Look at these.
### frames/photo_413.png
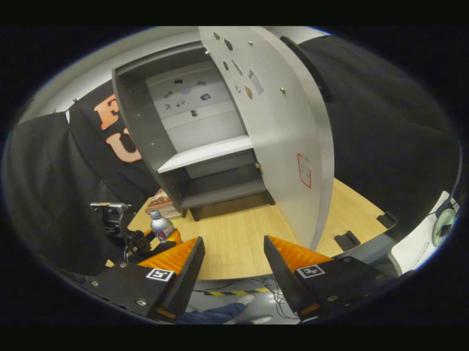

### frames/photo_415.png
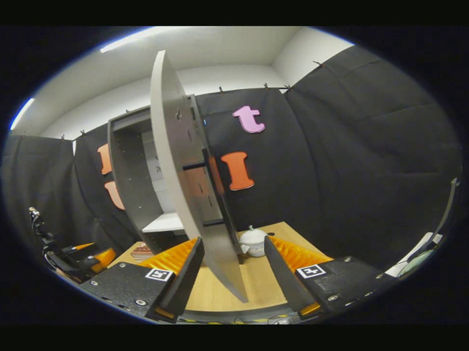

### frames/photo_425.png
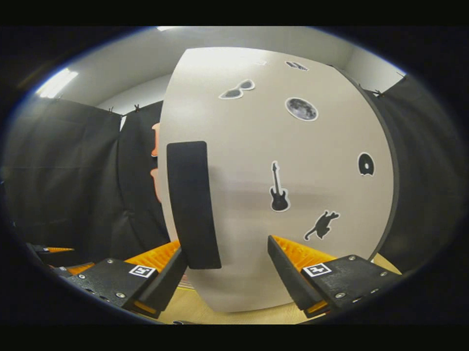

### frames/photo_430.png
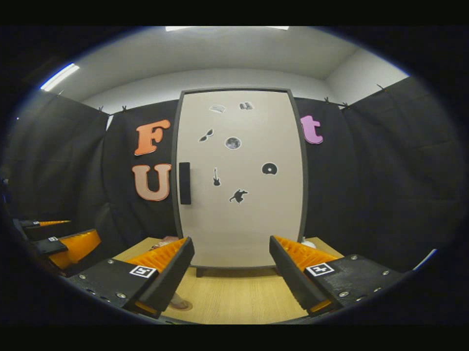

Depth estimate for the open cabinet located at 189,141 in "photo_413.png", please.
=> Approx. 846 millimeters.
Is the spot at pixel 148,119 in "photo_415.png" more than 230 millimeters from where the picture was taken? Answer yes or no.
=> Yes.
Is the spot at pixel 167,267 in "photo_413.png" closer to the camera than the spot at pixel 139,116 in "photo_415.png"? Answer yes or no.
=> Yes.
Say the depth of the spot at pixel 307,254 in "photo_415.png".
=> Approx. 92 millimeters.
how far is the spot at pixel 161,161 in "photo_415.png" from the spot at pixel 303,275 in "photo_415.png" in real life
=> Approx. 170 millimeters.
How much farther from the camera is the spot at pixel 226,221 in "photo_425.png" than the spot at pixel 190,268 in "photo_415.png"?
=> 60 millimeters.
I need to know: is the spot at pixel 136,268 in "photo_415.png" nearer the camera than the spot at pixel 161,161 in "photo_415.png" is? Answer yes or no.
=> Yes.
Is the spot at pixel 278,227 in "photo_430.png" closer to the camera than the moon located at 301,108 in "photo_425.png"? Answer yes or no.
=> No.
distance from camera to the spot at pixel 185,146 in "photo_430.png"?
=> Approx. 377 millimeters.
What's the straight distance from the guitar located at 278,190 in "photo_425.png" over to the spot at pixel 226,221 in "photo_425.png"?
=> Approx. 67 millimeters.
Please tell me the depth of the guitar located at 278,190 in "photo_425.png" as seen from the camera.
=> Approx. 151 millimeters.
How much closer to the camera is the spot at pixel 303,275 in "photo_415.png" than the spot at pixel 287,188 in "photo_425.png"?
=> 92 millimeters.
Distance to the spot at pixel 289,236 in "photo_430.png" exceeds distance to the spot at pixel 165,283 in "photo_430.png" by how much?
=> Approx. 304 millimeters.
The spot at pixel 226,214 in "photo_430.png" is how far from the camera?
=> Approx. 371 millimeters.
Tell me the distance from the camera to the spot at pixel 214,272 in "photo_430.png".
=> Approx. 462 millimeters.
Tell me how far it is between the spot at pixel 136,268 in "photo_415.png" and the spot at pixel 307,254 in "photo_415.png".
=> Approx. 130 millimeters.
